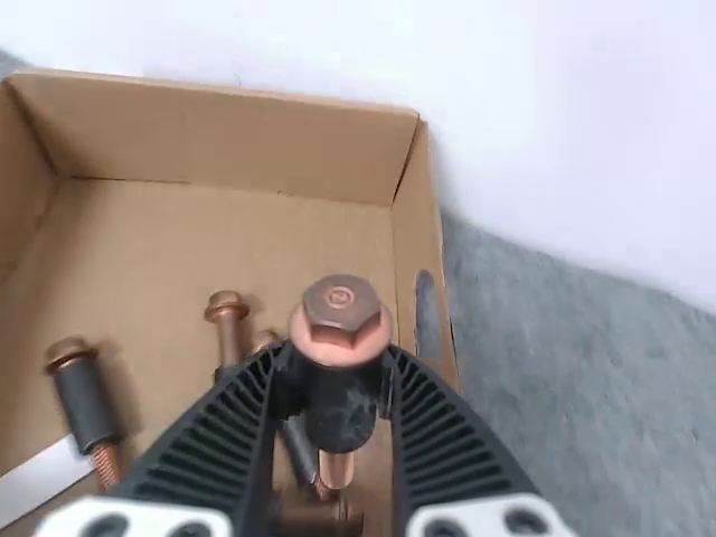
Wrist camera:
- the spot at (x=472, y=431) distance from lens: 4 in
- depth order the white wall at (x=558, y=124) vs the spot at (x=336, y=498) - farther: the white wall at (x=558, y=124)
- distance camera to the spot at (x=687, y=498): 10 in
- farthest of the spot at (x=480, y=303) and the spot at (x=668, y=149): the spot at (x=480, y=303)
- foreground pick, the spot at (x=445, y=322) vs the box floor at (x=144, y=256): the spot at (x=445, y=322)
